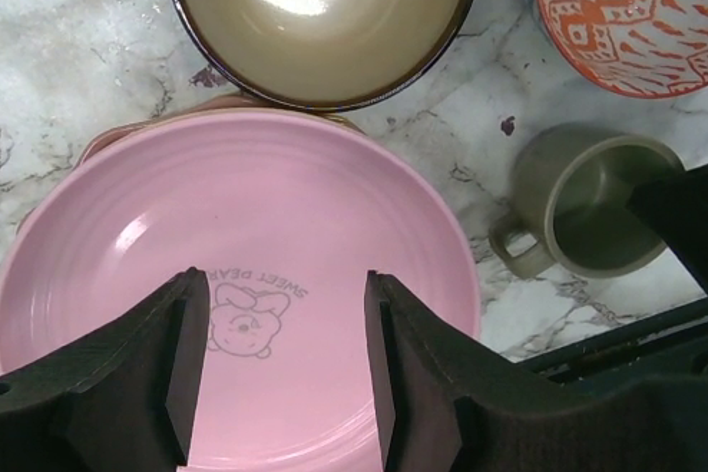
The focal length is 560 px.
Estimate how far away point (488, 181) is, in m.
0.29
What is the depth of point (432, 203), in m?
0.22
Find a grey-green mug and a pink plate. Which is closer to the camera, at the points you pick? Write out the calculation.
Grey-green mug: pixel (595, 236), depth ≈ 27.8 cm
Pink plate: pixel (285, 204), depth ≈ 23.2 cm
Comparison: 23.2 < 27.8
Answer: pink plate
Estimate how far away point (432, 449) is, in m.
0.07
